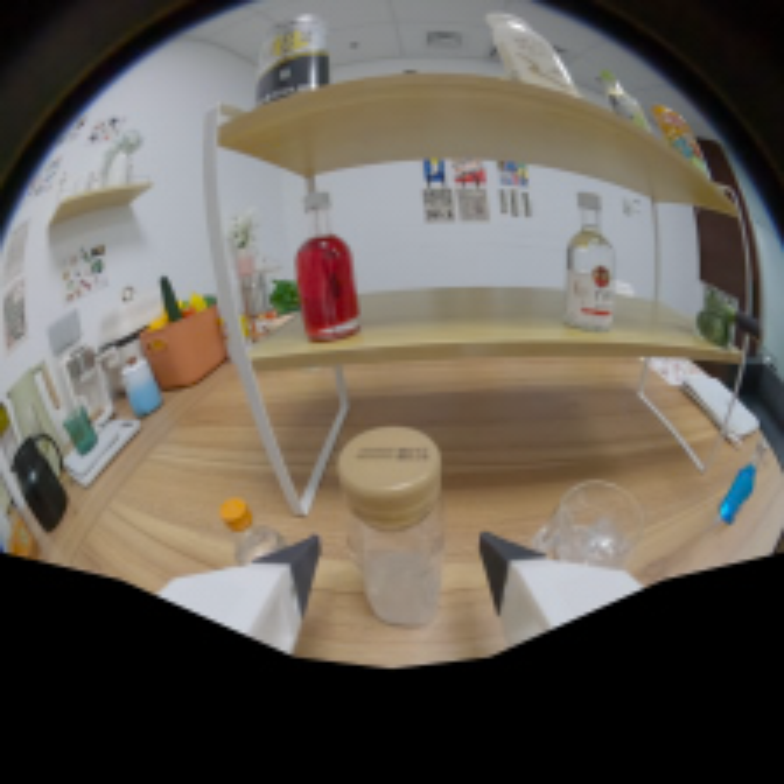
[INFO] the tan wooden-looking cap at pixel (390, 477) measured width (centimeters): 3.4
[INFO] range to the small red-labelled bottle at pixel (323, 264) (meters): 0.172
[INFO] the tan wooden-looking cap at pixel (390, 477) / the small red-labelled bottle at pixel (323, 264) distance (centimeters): 13.5
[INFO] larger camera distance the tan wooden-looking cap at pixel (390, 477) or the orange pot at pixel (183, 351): orange pot
